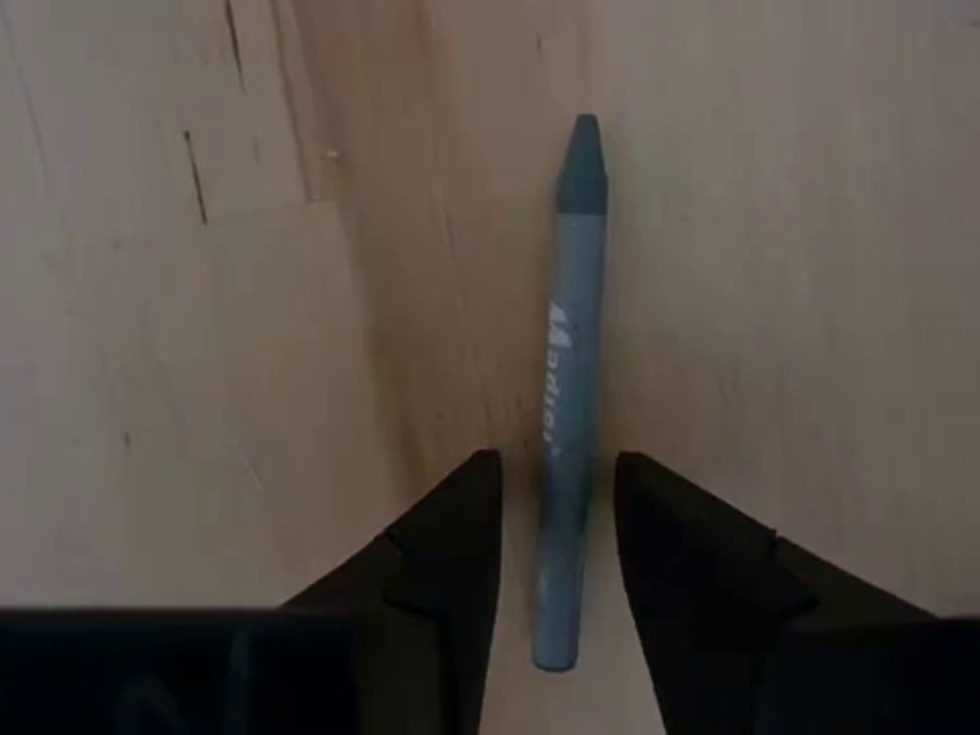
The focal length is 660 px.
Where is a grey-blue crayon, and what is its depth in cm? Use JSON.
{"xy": [566, 388], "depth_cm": 10.8}
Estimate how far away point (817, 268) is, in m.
0.111
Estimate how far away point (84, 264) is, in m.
0.104
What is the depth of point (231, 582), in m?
0.112
